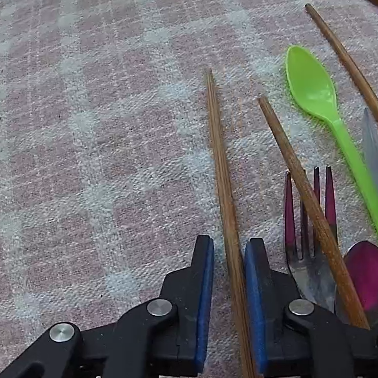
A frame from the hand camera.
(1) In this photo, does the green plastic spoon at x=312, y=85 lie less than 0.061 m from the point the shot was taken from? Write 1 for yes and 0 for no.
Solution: 0
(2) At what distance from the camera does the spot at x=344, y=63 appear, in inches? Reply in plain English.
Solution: From where the picture was taken, the spot at x=344, y=63 is about 6.0 in away.
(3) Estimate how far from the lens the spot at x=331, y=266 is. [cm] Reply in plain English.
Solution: Looking through the camera, the spot at x=331, y=266 is about 11.4 cm away.
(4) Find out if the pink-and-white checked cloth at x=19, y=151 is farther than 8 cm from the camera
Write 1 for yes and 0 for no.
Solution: 1
